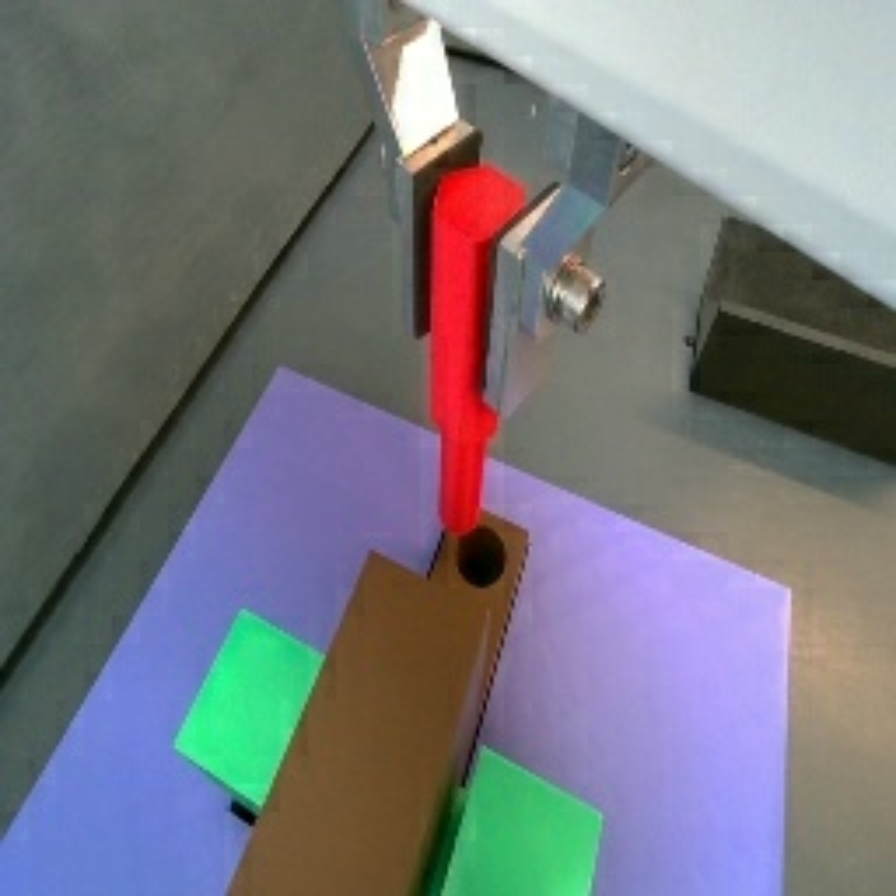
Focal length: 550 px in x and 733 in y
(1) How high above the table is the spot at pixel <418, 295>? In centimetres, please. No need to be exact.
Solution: Its height is 15 centimetres.
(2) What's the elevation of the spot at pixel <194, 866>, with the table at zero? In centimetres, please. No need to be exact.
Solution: It's 5 centimetres up.
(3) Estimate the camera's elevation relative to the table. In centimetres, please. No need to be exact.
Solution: The camera is at 25 centimetres.
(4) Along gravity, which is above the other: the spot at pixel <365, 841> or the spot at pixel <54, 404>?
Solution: It's the spot at pixel <365, 841>.
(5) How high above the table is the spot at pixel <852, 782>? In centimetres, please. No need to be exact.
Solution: It's 0 centimetres up.
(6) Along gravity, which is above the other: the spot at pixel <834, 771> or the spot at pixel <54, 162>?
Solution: It's the spot at pixel <54, 162>.
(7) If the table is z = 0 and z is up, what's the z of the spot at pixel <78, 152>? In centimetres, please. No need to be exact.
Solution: Its height is 8 centimetres.
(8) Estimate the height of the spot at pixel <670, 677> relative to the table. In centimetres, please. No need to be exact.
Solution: It's 5 centimetres up.
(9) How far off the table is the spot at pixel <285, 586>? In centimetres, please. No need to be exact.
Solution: It's 5 centimetres up.
